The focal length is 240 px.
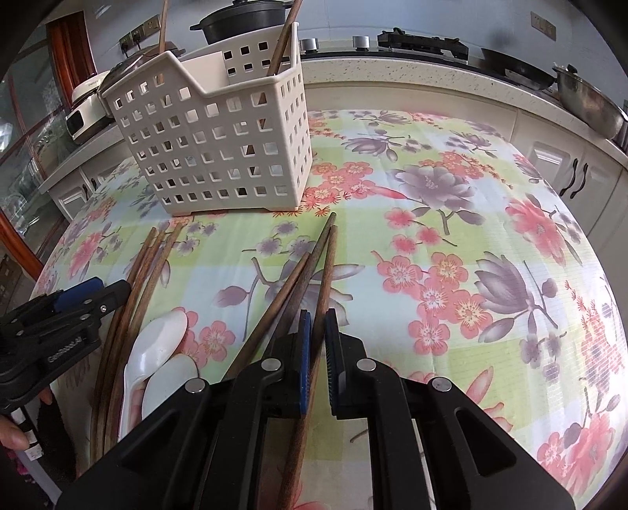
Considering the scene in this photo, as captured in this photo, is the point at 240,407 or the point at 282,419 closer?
the point at 240,407

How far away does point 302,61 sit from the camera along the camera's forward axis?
0.990 feet

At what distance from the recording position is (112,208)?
268mm

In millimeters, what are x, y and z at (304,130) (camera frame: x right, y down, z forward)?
(-10, -112, 190)

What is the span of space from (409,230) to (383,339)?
0.087m

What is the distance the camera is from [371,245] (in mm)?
165

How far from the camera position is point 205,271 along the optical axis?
168 millimetres

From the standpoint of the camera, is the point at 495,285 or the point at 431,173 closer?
the point at 495,285

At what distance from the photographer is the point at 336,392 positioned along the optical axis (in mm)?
71

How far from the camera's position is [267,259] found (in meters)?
0.168

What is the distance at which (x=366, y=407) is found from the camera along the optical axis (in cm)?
6.6

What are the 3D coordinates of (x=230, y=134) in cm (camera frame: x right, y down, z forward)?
(-5.7, -8.4, 14.1)

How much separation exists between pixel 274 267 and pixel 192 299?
2.48 inches

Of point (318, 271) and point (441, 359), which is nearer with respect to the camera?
point (441, 359)

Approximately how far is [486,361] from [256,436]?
0.127m

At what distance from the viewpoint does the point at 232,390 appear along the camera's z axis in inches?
2.54

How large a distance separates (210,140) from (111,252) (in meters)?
0.183

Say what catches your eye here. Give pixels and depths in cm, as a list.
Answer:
- caddy (219, 145): 14.8 cm
